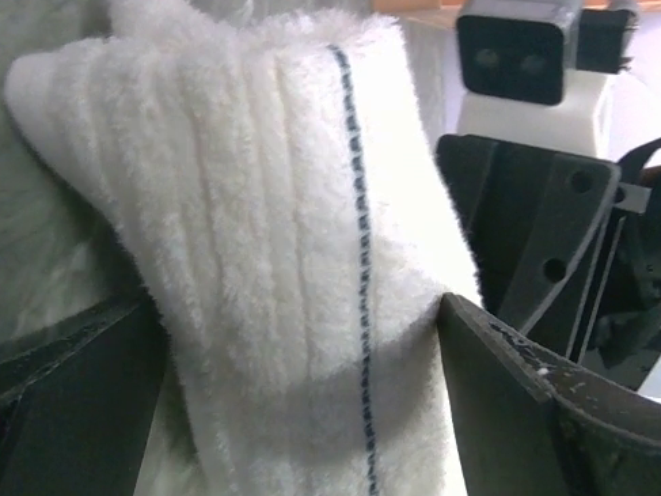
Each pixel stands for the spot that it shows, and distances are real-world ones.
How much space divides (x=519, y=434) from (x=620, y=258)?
9.15 inches

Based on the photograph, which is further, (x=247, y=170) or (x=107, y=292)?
(x=107, y=292)

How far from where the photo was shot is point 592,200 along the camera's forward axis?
0.658 feet

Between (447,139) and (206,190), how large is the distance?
137 mm

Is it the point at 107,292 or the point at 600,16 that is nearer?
the point at 107,292

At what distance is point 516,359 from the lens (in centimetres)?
9.8

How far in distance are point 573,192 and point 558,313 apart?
0.045 metres

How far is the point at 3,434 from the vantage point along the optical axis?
75 mm

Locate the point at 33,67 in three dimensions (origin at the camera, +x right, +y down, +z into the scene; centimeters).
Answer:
(-5.8, -3.5, 11.2)

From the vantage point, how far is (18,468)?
7.9cm

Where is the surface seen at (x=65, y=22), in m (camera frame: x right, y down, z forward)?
(-0.058, -0.049, 0.126)

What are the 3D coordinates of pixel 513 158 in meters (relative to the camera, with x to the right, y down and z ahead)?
(0.071, -0.035, 0.227)

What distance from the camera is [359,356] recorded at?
13.2 centimetres

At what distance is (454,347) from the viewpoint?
0.133m

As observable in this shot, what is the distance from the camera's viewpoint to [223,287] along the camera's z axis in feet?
0.404

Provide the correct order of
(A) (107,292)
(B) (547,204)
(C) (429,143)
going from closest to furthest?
(A) (107,292) → (B) (547,204) → (C) (429,143)

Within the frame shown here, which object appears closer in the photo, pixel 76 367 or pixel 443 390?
pixel 76 367

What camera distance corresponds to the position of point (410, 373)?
13.9 cm

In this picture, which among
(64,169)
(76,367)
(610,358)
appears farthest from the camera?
(610,358)

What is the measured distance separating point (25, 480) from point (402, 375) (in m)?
0.083

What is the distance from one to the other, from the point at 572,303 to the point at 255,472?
131 mm

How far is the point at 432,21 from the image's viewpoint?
393mm

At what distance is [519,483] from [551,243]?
12.6 cm
